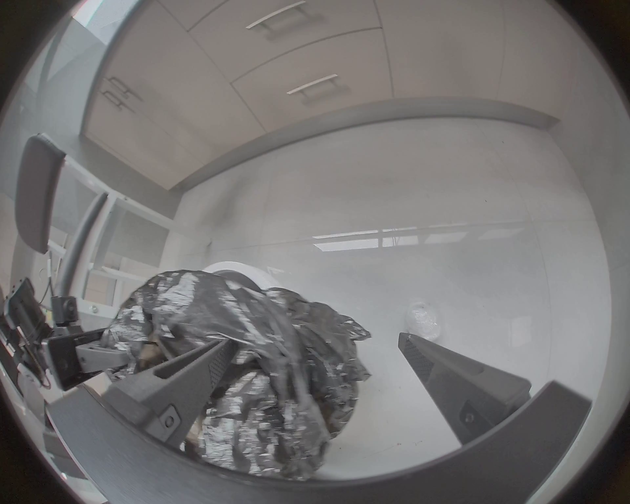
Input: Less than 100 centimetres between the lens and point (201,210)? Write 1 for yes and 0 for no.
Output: 1
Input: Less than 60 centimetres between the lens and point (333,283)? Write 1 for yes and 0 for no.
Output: 1
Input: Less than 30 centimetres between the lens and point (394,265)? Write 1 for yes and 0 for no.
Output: 0
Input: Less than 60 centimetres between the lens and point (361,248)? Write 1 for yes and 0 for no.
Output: 1
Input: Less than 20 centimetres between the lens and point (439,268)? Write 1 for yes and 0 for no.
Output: 0
